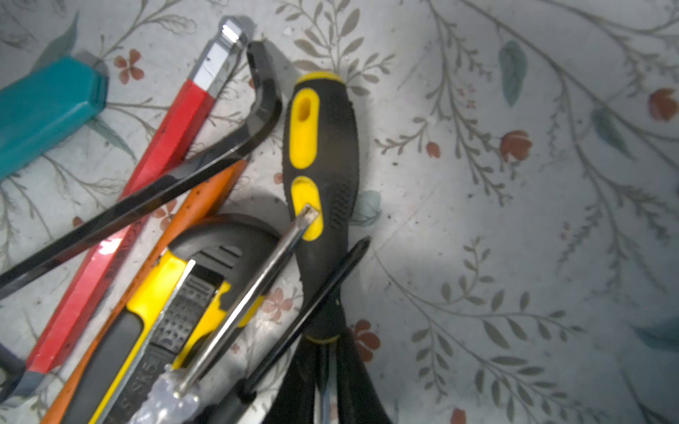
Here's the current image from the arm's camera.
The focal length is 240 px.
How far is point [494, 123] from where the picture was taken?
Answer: About 0.092 m
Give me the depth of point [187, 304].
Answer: About 0.080 m
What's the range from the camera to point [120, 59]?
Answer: About 0.104 m
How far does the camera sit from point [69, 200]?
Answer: About 0.106 m
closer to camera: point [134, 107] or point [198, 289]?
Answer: Point [198, 289]
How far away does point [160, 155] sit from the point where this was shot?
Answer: About 0.092 m
